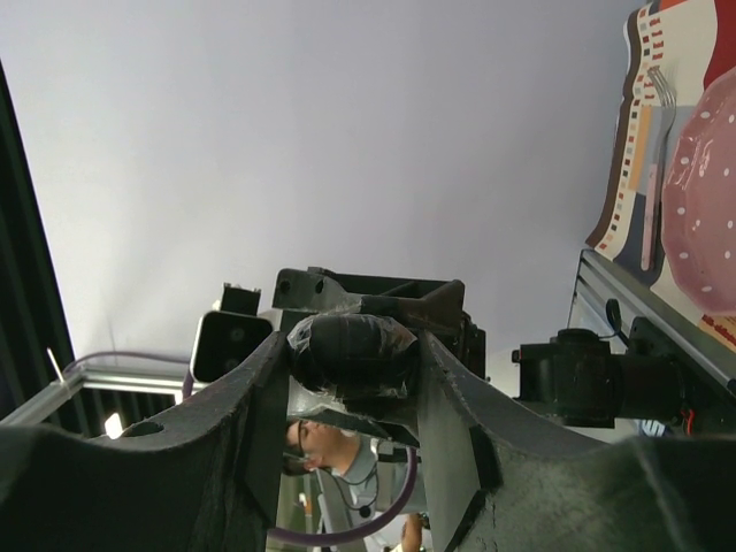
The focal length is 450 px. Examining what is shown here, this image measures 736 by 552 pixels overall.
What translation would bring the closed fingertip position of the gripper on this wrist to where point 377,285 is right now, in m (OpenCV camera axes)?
(0.009, -0.017, 0.081)

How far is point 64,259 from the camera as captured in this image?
0.801 m

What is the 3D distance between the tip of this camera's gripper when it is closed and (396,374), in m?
0.019

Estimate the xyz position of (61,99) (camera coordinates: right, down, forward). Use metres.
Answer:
(-0.476, -0.280, 0.691)

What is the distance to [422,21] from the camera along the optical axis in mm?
602

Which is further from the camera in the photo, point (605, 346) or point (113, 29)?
point (113, 29)

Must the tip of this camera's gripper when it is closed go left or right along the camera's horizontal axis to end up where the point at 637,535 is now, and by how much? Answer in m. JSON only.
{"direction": "right", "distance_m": 0.027}

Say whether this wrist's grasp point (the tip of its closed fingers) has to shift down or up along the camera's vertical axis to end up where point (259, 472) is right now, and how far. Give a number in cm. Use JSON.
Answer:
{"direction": "down", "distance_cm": 2.1}

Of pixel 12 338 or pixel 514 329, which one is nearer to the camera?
pixel 514 329

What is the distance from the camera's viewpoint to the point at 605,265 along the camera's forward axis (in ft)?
2.017

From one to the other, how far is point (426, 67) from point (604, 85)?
242 mm

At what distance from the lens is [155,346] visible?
849 mm

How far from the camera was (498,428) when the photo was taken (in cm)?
7.4

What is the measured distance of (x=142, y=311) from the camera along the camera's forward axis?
32.38 inches

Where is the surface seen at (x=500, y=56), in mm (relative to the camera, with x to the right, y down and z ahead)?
(180, -302, 606)

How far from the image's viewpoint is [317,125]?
0.668m

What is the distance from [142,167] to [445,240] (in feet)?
1.640

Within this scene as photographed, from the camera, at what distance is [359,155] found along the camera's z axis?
67.7cm

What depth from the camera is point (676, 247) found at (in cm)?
42.0

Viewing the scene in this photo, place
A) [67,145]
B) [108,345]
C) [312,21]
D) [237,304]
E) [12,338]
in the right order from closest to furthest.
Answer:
[237,304]
[312,21]
[67,145]
[108,345]
[12,338]

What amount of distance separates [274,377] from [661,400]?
1.394ft

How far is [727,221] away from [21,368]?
1.405 metres

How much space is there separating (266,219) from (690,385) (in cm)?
59.4

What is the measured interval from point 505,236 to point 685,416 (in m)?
0.358

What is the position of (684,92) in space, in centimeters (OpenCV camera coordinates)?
(31.5, -18.6, 44.2)

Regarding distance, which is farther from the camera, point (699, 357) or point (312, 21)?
point (312, 21)

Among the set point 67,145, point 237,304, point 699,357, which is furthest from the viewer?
point 67,145
